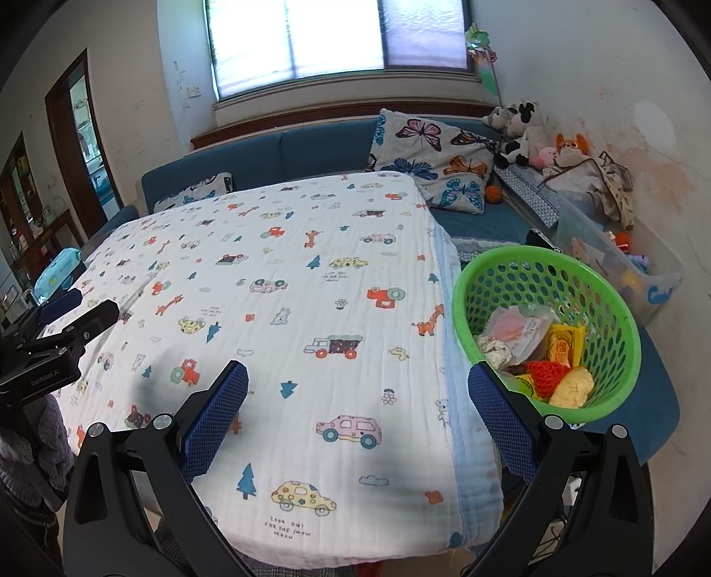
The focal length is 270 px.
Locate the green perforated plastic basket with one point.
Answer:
(619, 311)

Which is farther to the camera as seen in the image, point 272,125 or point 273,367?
point 272,125

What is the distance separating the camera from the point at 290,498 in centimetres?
15.9

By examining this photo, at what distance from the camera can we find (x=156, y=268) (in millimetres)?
428

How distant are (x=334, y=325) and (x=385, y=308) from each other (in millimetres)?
59

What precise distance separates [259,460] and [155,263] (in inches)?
18.02

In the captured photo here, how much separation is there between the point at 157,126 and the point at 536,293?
2080mm

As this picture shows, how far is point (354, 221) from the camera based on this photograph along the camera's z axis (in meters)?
0.46

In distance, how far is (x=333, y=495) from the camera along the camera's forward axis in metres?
0.16

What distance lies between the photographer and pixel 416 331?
0.891 ft

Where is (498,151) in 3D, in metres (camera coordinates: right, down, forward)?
(0.692, -0.667, 1.103)

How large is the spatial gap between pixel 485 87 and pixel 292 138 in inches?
47.14

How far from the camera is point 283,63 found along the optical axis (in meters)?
1.50

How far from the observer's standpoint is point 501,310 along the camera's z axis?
1.295ft

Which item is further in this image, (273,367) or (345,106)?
(345,106)

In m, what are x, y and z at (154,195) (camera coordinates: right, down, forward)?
(-1.311, -0.587, 1.338)

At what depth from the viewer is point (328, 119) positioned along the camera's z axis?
139.4 cm

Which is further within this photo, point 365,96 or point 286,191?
point 365,96
